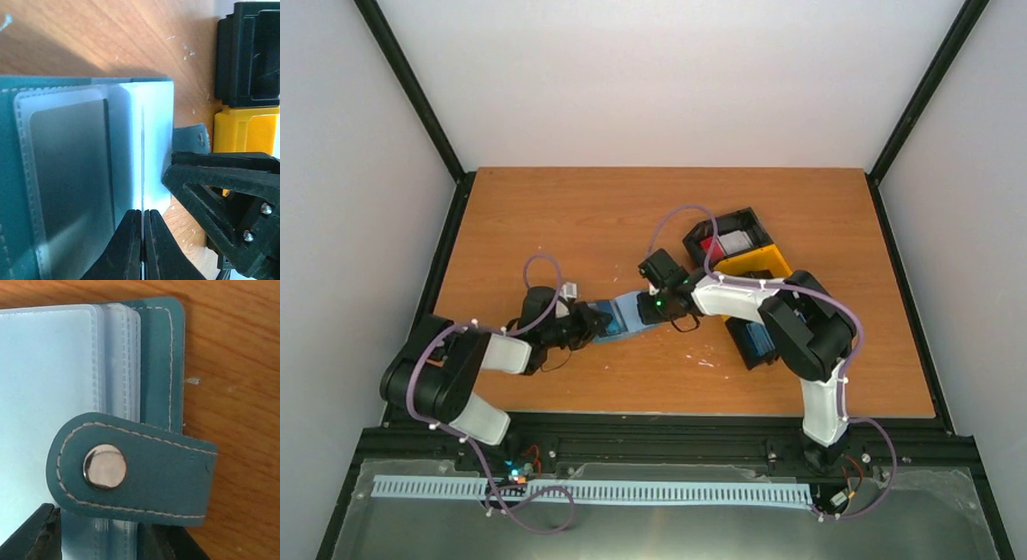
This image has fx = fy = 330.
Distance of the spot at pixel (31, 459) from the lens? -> 90 mm
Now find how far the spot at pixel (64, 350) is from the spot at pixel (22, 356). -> 13 mm
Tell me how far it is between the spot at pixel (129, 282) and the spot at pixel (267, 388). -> 50 mm
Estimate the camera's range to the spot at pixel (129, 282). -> 99 mm
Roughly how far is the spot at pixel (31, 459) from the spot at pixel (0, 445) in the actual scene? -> 11 mm
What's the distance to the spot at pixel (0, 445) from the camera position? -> 92 mm
